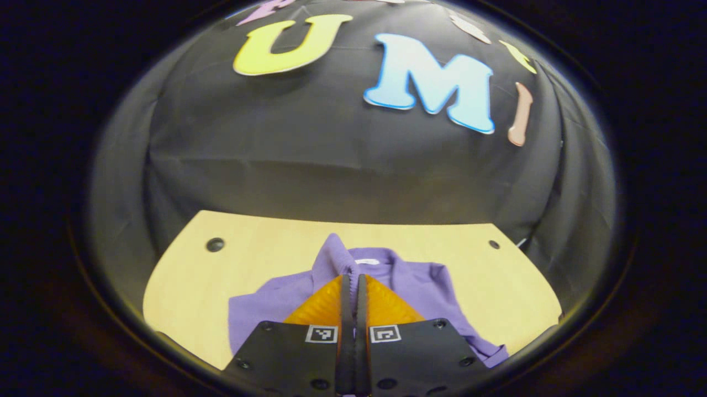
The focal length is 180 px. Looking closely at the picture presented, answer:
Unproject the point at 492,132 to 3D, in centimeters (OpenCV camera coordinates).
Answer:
(46.0, -26.5, 40.0)

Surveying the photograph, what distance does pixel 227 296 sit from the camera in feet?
0.784

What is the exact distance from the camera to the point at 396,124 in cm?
39.7

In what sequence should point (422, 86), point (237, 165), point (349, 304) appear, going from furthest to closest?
point (237, 165), point (422, 86), point (349, 304)

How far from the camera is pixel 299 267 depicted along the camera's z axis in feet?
1.173

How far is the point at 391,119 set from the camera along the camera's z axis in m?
0.391

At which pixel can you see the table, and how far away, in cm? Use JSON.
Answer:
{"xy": [221, 275], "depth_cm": 27.9}

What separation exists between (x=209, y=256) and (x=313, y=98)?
1.686 ft

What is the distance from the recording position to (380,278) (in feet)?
1.110

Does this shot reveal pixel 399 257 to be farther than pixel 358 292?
Yes

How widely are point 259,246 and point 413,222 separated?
1.598 ft

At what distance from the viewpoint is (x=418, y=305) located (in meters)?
0.255

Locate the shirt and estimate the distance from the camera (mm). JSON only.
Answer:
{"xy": [409, 281], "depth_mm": 321}

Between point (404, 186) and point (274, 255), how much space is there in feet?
1.349

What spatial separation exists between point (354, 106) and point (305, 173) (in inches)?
9.26

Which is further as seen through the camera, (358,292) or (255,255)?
(255,255)

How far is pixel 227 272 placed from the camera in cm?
29.4

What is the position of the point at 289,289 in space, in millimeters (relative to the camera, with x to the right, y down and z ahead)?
(-115, 177, 268)

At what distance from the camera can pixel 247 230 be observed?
436 millimetres
